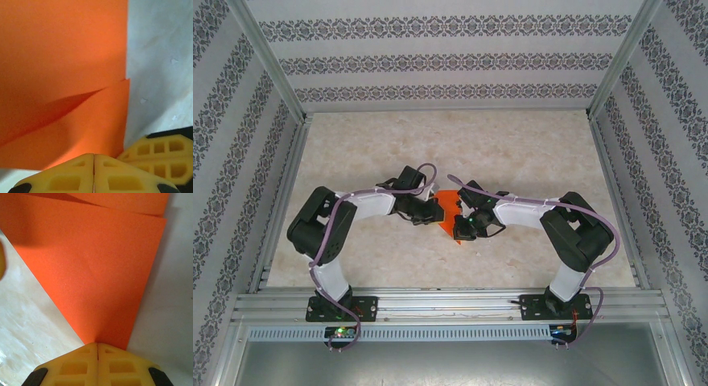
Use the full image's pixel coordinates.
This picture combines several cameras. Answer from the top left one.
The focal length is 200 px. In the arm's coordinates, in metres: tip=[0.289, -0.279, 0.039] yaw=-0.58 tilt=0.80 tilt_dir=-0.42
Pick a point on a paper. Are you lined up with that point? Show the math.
Paper: pixel (36, 46)
Spot straight below the gripper: (66, 145)
Error right in the image ≈ -0.013 m
Error up in the image ≈ 0.054 m
Image right, in the arm's axes = (cos(yaw), sin(yaw)) = (cos(-0.58), sin(-0.58)) = (0.836, -0.548)
Image up, in the arm's axes = (-sin(yaw), cos(yaw)) = (0.548, 0.836)
Move = error right × image right + error up × image up = -0.013 × (0.836, -0.548) + 0.054 × (0.548, 0.836) = (0.019, 0.052) m
Target = tip + move = (0.289, -0.279) + (0.019, 0.052) = (0.308, -0.227) m
Length of the move = √(0.019² + 0.052²) = 0.055 m
Lined up (within 0.02 m)? 0.055 ≥ 0.02, so no
